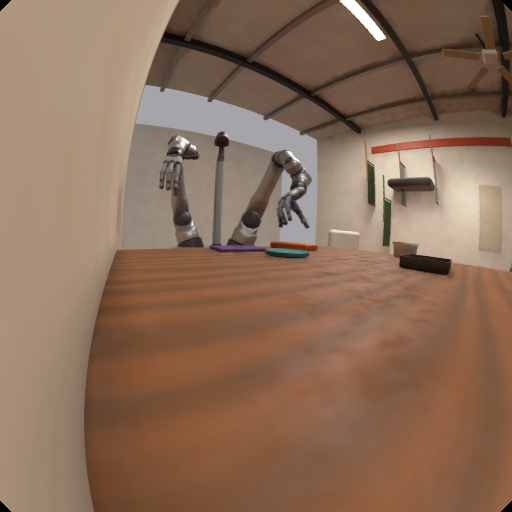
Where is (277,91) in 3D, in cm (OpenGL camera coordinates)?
(40.9, 312.7, -320.5)

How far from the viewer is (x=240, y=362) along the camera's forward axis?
0.092 m

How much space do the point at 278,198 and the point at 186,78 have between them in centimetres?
498.2

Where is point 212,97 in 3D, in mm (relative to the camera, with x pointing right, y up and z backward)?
(-844, 3076, -3289)

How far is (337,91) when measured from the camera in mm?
2930

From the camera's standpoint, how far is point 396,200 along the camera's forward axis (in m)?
3.723

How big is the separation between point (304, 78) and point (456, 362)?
13.597 ft

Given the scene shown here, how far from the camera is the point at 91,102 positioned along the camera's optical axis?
0.061 meters

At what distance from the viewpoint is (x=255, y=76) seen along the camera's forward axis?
2.765 m

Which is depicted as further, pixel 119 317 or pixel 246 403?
pixel 119 317

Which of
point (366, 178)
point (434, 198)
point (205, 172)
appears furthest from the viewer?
point (205, 172)

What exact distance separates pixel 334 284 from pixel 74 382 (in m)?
0.261

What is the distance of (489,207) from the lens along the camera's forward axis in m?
2.053

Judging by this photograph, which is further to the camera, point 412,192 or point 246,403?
point 412,192

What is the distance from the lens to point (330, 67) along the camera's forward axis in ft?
7.544

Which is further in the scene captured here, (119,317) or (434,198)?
(434,198)

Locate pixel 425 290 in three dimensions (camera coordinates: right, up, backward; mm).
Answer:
(220, -45, -213)

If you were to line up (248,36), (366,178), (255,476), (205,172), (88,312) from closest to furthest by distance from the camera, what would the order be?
(255,476), (88,312), (248,36), (366,178), (205,172)

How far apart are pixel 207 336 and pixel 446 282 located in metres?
0.370

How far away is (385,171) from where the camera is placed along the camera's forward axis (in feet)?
12.608

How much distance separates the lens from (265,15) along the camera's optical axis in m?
1.388

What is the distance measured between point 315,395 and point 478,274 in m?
0.579

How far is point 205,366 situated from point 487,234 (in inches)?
181.60
